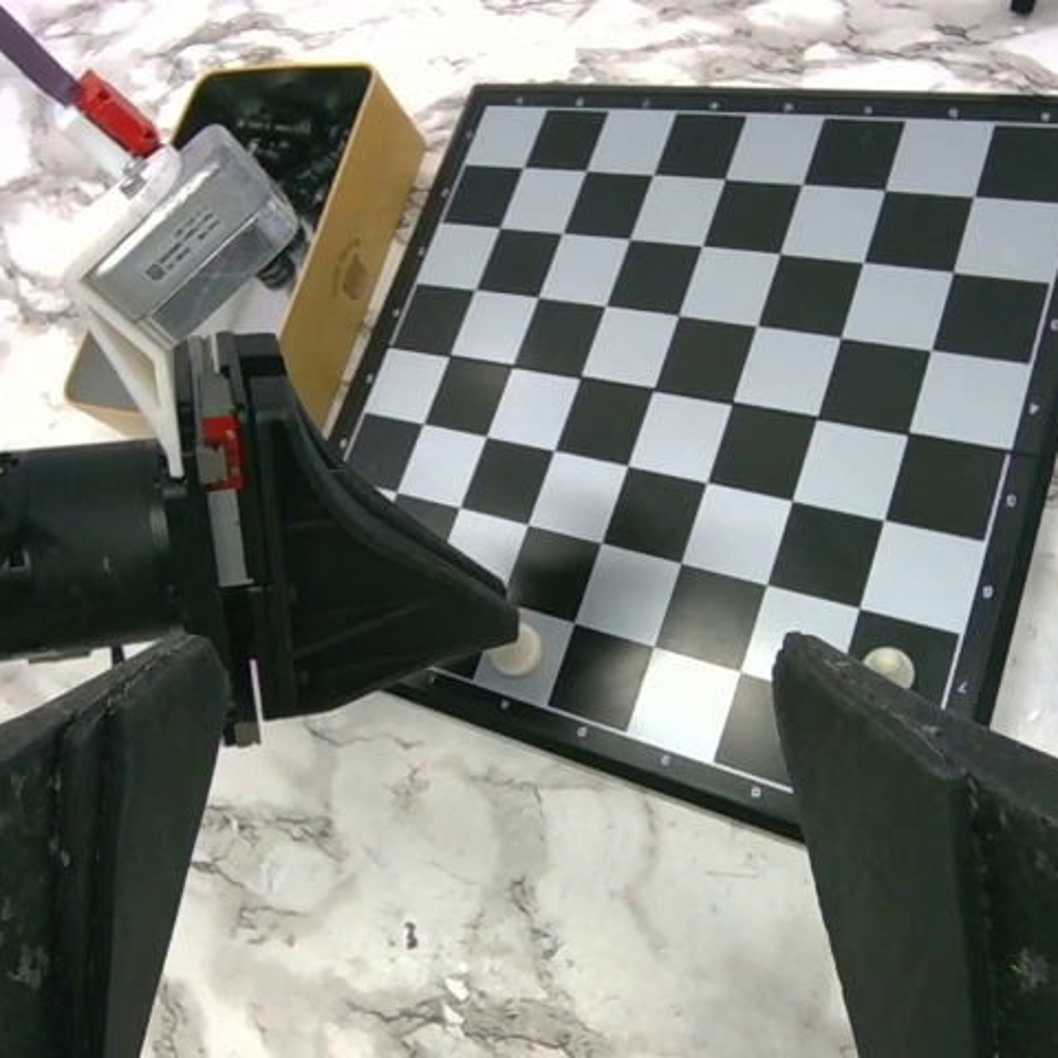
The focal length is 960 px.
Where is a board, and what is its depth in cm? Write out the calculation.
Location: (713, 380)
Endpoints: (380, 323), (1046, 489)
Apparent size = sqrt((1046 - 380)**2 + (489 - 323)**2) = 686 px
True size ~ 27.6 cm
Depth = focal length * true size / apparent size = 960 * 27.6 / 686 = 38.6 cm
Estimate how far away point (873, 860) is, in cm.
10.8
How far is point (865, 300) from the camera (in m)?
0.350
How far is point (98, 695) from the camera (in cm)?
11.6
